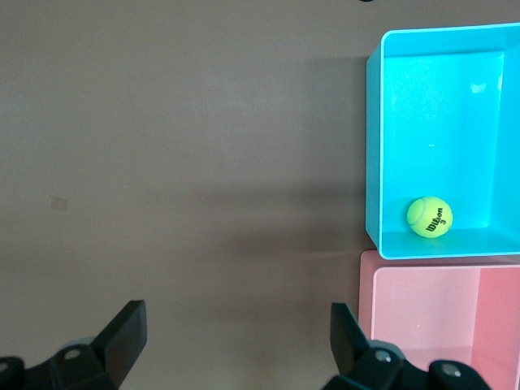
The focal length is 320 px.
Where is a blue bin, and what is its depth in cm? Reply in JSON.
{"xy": [374, 146], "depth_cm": 47.6}
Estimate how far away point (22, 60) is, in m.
0.53
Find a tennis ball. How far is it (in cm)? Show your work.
Pixel: (429, 217)
Endpoints: (429, 197), (429, 238)
Apparent size = 238 − 197 = 41 px
Actual size ≈ 6.8 cm
Depth = focal length × actual size ÷ apparent size = 320 × 6.8 ÷ 41 = 53.1 cm
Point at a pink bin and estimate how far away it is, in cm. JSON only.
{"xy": [422, 326], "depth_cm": 58.9}
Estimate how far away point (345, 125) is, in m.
0.53
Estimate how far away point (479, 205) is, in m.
0.55
